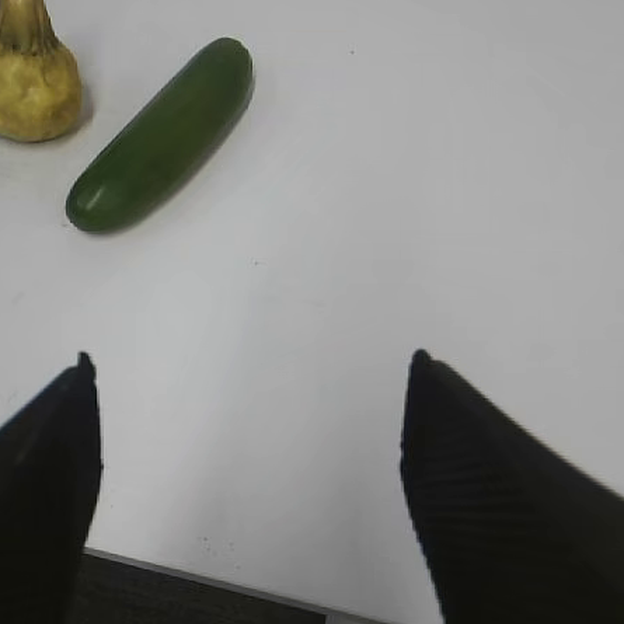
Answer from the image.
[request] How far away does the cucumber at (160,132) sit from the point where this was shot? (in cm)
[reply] ~40.7 cm
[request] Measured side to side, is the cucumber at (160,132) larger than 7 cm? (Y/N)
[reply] N
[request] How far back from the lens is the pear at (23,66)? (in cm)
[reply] ~39.7 cm
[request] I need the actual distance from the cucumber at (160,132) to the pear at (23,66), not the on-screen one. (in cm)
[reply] ~8.6 cm
